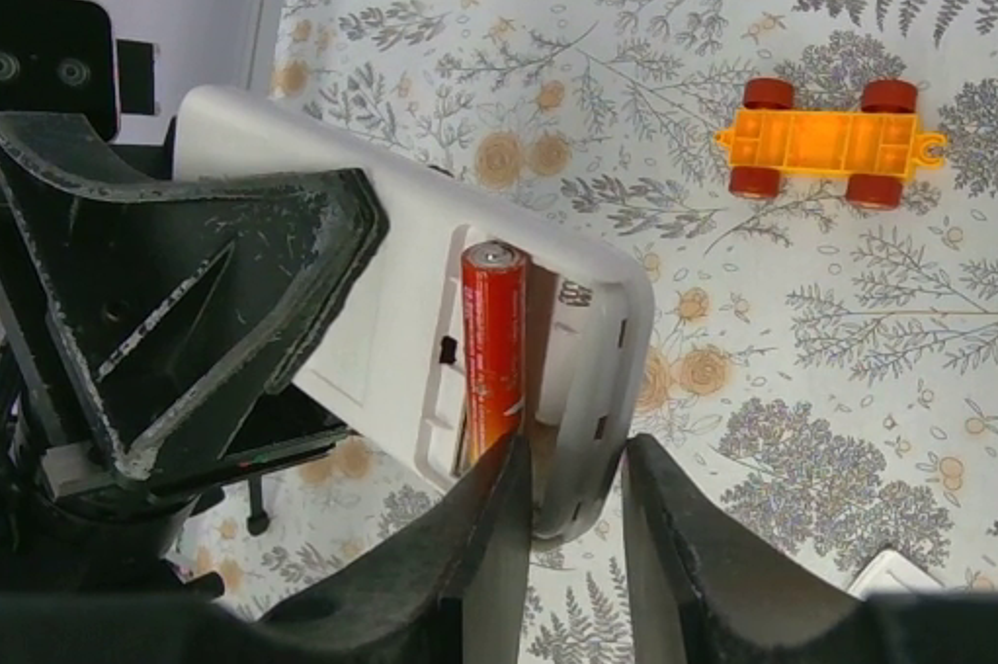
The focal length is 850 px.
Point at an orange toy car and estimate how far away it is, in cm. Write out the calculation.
Pixel: (873, 147)
Edges: (717, 141), (942, 145)
Size in the image = √((942 − 717)² + (145 − 141)²) = 225 px
True size ≈ 11.5 cm
Distance = focal length × true size / size in the image = 850 × 11.5 / 225 = 43.4 cm
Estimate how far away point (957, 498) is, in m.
0.42
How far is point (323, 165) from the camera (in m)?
0.16
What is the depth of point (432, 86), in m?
0.60
